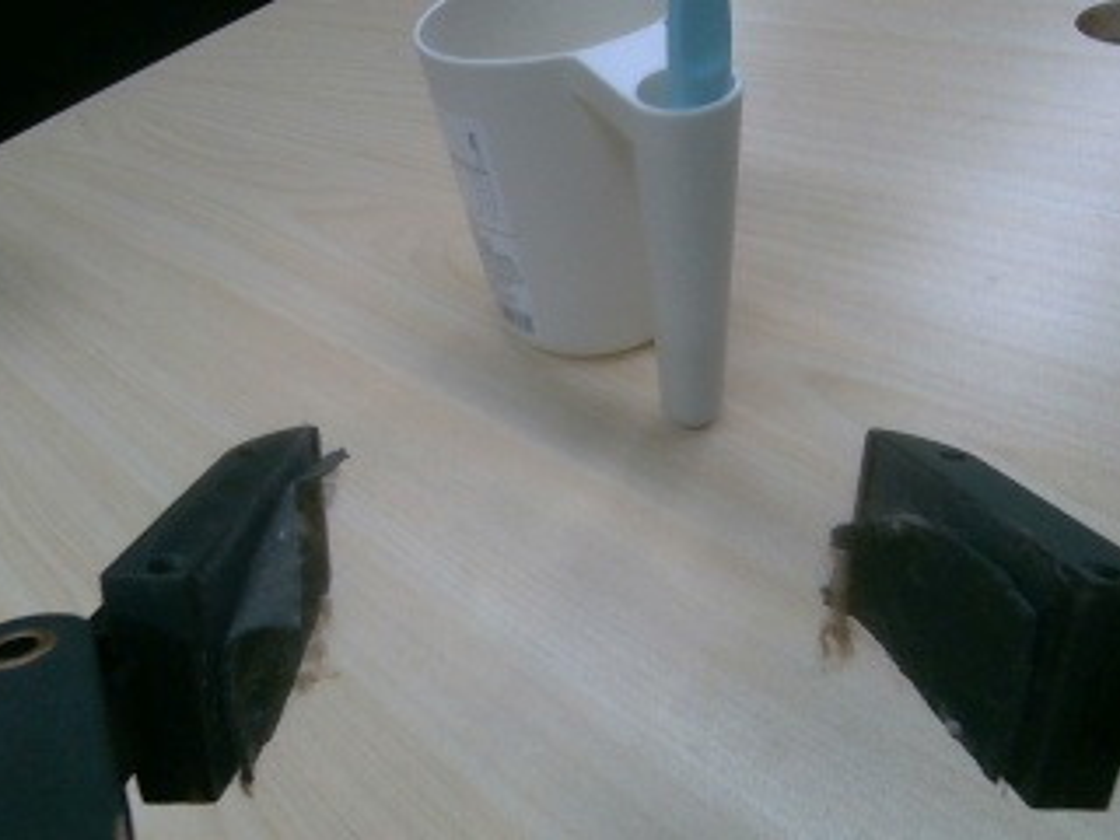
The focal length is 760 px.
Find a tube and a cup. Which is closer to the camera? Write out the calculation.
Tube: at (694, 246), depth ≈ 16.7 cm
Cup: at (547, 173), depth ≈ 19.3 cm
Compare the depths: 16.7 < 19.3
Answer: tube
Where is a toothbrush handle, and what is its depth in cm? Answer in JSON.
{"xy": [701, 43], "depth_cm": 13.7}
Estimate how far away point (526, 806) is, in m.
0.160
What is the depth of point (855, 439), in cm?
20.6
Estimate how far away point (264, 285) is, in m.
0.311
